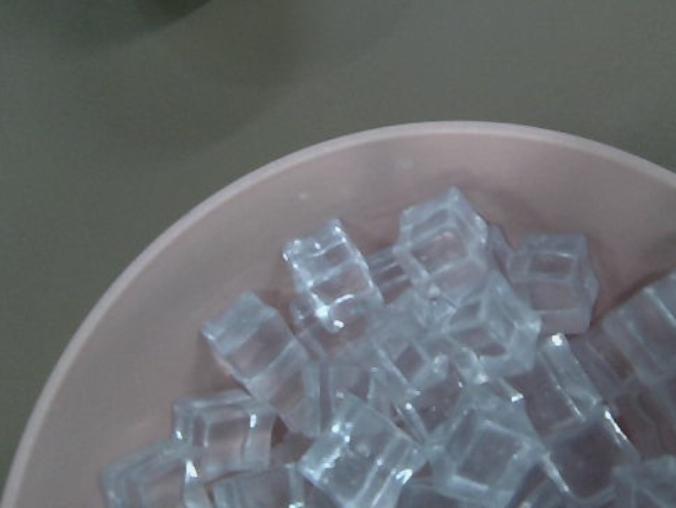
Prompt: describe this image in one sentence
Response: A close view from above of a round, light-coloured container with a pile of shiny pieces in it, on a plain grey-green surface.

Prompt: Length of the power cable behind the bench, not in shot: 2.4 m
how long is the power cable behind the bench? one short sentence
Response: The power cable behind the bench is 2.4 m long.

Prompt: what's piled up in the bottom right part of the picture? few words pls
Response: clear ice-like cubes

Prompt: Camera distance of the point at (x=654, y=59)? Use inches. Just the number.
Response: 10.7

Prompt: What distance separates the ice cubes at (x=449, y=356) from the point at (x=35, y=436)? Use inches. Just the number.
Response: 4.1

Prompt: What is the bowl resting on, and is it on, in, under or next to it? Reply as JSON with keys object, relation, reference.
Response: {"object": "bowl", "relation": "on", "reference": "grey-green surface"}

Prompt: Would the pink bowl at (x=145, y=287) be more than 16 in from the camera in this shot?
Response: nope

